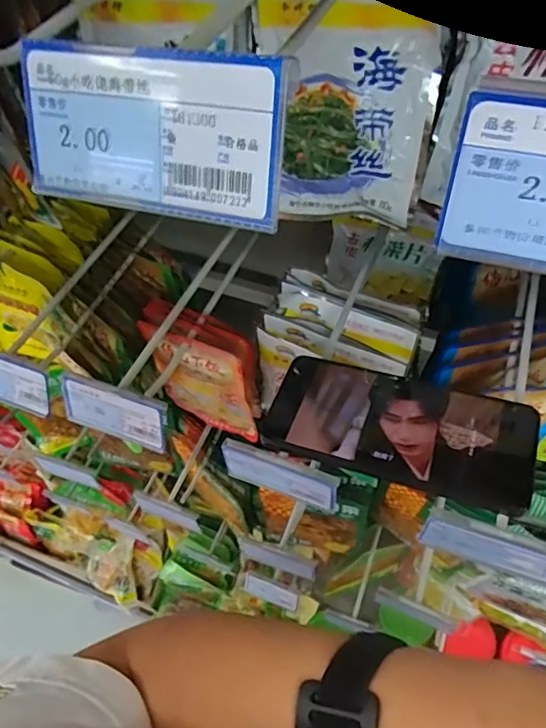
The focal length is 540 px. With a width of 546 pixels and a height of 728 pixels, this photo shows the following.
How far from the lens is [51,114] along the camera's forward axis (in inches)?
6.10

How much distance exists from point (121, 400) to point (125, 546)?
2.656ft

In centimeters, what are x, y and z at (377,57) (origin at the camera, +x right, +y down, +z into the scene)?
(5.7, -16.7, 29.5)

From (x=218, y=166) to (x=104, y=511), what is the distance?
0.939 metres

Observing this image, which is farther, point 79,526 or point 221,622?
point 79,526

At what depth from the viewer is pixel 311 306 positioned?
18.26 inches

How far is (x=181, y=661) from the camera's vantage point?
0.850 ft

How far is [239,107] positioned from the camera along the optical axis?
135 millimetres

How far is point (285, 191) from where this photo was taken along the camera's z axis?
0.378 metres

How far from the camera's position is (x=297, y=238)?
0.828m

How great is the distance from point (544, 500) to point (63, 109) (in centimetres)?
66.0

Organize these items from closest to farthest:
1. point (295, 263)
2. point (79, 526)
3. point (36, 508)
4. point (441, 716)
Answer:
point (441, 716) → point (295, 263) → point (79, 526) → point (36, 508)

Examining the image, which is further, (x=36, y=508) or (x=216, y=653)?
(x=36, y=508)

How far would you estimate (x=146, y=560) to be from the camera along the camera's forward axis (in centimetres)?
111.2

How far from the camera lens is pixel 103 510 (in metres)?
0.977

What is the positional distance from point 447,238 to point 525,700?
0.176m

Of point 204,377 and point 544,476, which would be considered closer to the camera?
point 204,377

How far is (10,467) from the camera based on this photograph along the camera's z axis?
1172 mm

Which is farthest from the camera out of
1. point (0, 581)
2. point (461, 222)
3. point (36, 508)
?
point (0, 581)

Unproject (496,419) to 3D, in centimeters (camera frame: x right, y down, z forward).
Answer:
(14.1, 3.5, 34.1)

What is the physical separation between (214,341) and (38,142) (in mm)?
306

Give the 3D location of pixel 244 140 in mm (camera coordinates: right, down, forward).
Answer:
(-7, -57, 139)

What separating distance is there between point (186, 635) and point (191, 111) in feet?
0.789
